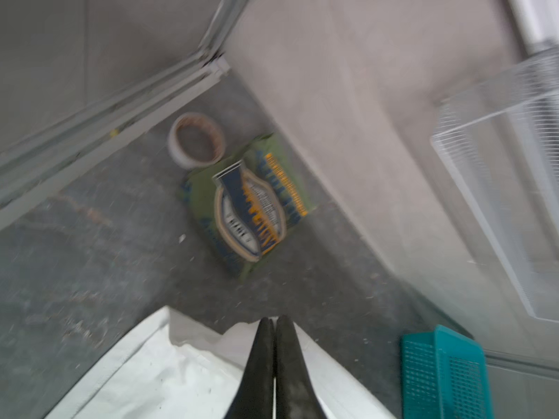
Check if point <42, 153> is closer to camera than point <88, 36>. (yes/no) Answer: no
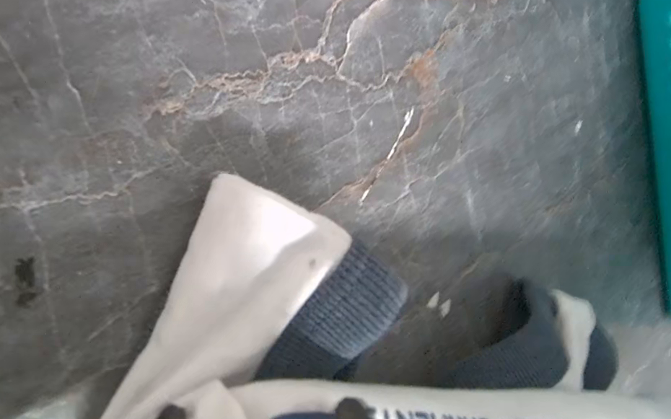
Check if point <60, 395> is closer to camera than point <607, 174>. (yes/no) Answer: yes
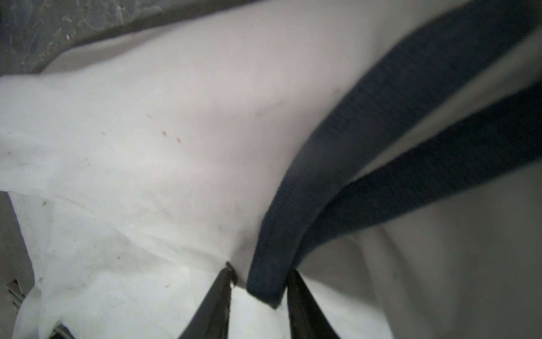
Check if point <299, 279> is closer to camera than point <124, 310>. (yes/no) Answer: yes
